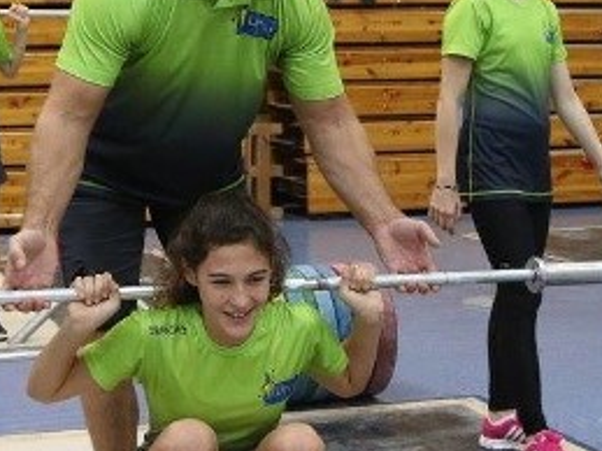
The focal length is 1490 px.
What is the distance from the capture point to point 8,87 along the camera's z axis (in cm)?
949

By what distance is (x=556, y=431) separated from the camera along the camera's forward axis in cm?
424

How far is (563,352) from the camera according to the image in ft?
18.7

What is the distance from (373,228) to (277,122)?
7198 millimetres

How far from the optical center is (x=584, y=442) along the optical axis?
14.5ft

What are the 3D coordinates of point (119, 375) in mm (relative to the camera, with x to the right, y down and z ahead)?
(-333, 276, 2719)

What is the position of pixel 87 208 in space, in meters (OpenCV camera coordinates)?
(-0.43, -0.03, 2.96)

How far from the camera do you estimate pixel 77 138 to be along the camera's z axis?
8.85 ft

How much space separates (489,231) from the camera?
390cm

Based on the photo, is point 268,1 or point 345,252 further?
point 345,252

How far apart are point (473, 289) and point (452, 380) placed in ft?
6.08

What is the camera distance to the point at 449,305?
6647 mm

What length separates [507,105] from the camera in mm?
3900

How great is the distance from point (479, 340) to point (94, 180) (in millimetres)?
3216

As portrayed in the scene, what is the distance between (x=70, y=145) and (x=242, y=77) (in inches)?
15.1

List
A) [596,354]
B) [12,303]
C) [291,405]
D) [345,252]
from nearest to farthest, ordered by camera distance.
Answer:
[12,303] → [291,405] → [596,354] → [345,252]

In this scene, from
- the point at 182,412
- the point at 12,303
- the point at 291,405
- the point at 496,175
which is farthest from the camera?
the point at 291,405

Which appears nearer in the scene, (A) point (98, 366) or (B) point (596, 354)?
(A) point (98, 366)

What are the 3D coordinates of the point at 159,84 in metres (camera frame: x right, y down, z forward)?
(-0.27, -0.27, 2.82)

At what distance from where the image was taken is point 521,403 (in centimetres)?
396

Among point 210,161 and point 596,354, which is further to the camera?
point 596,354

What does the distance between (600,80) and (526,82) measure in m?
7.05

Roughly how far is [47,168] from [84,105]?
5.3 inches
